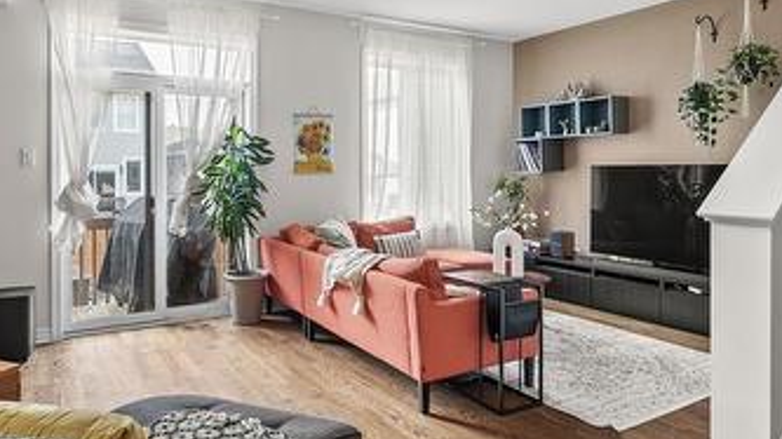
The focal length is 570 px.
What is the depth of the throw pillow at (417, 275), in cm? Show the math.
Opposite edges: (379, 263), (446, 296)
Actual size ≈ 38.9 cm
Apparent size = √((446 − 379)² + (296 − 263)²) = 75 px
Distance = focal length × actual size ÷ apparent size = 570 × 38.9 ÷ 75 = 295.6 cm
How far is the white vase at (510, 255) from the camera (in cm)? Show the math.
Opposite edges: (509, 227), (509, 277)
Actual size ≈ 27.6 cm
Apparent size = 277 − 227 = 50 px
Distance = focal length × actual size ÷ apparent size = 570 × 27.6 ÷ 50 = 314.6 cm
